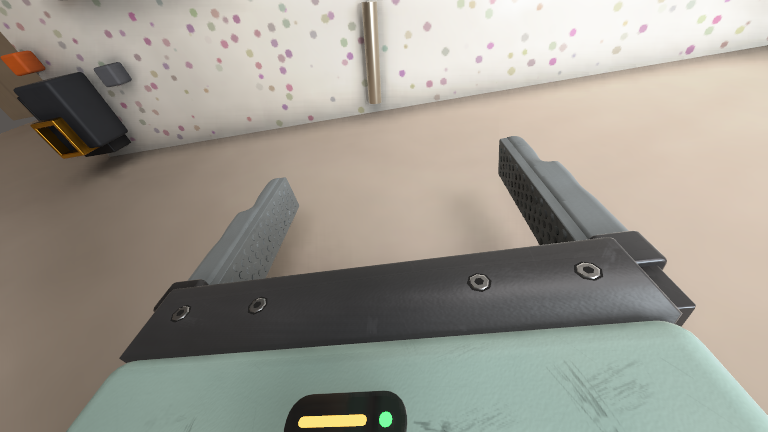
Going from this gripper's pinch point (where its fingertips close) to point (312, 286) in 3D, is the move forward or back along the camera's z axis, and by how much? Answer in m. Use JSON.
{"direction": "back", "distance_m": 0.084}

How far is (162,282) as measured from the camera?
18.6cm

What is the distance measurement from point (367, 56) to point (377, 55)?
1.1cm

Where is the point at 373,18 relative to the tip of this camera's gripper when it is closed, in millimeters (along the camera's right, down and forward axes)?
(-14, -183, 142)

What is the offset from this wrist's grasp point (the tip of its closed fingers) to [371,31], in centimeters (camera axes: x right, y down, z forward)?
(-1.6, -17.4, 14.8)

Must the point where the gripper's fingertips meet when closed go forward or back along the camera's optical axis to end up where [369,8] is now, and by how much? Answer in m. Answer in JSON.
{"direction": "forward", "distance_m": 0.136}

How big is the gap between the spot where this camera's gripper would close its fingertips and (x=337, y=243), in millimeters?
62

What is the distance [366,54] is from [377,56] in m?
0.01

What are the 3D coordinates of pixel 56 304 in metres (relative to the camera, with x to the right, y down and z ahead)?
(-0.218, 0.059, 0.188)

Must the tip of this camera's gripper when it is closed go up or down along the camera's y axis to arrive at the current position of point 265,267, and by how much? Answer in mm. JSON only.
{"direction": "down", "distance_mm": 44}

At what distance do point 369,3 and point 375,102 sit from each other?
0.10 metres

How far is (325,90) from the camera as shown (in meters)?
0.35

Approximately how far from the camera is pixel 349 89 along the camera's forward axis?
1.157 feet

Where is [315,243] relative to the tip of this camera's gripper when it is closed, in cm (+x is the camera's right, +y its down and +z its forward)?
(-4.9, 4.0, 3.7)

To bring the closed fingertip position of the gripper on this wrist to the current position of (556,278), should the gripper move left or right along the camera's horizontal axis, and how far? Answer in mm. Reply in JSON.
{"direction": "right", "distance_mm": 31}

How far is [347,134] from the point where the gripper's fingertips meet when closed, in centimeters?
19.4

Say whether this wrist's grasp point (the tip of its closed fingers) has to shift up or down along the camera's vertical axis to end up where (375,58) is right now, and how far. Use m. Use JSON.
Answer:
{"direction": "up", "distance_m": 0.154}

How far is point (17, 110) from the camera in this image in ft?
4.38

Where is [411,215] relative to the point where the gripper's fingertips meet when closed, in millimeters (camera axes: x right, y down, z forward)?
(15, 21, 41)

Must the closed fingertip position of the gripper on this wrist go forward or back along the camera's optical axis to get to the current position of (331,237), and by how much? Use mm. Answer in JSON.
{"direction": "forward", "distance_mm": 39}
